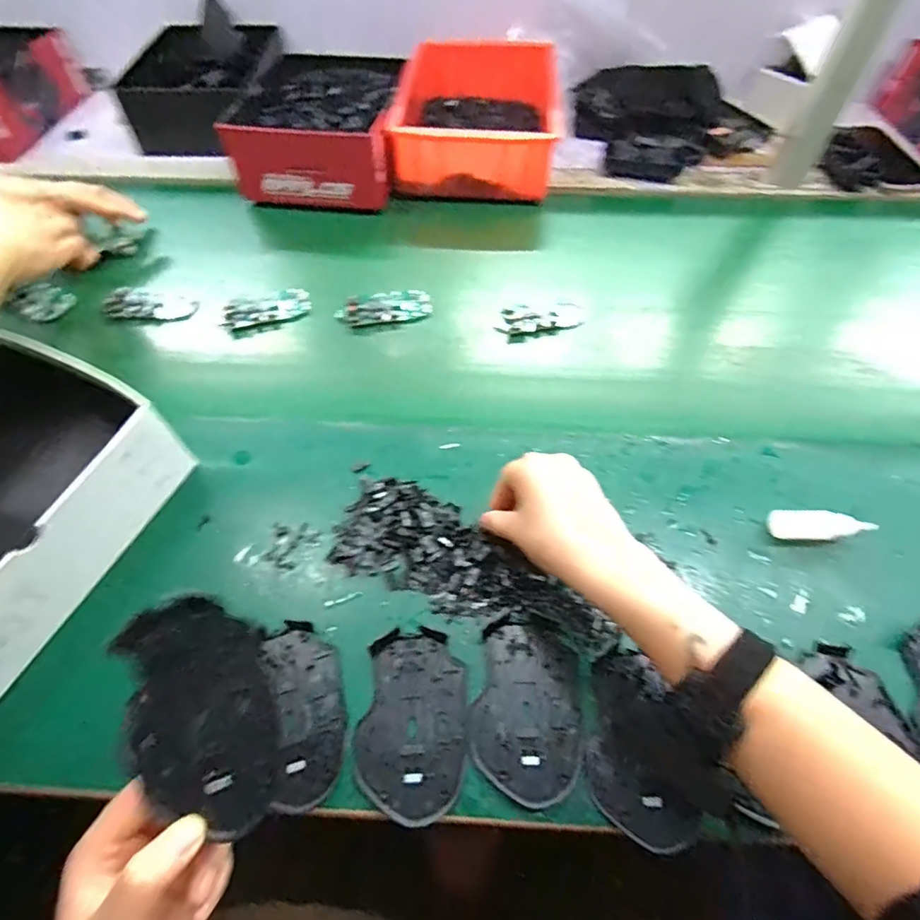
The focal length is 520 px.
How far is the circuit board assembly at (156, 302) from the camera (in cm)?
57.7
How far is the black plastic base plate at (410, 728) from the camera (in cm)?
35.5
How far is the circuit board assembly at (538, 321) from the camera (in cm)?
57.0
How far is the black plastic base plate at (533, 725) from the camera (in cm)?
36.0
